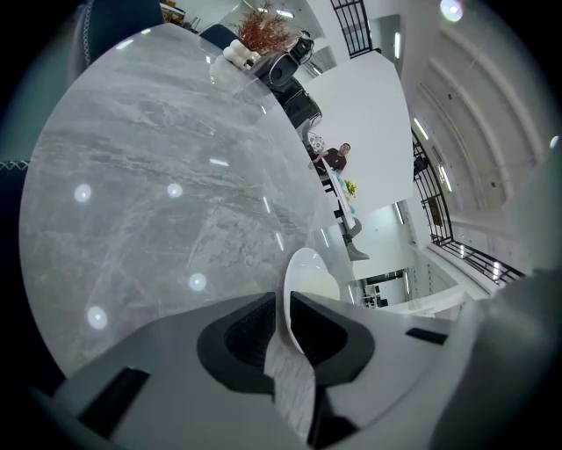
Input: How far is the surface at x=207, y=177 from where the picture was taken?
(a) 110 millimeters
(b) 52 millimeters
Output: (a) 110 millimeters
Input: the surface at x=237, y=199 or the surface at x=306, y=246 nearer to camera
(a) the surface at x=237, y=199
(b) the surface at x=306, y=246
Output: (a) the surface at x=237, y=199
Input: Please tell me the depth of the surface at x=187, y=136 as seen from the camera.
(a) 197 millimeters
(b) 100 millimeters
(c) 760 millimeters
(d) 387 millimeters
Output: (b) 100 millimeters
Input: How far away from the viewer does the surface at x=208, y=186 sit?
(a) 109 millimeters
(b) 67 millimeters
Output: (a) 109 millimeters
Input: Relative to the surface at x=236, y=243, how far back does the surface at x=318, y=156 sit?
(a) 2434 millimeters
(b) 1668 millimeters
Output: (a) 2434 millimeters
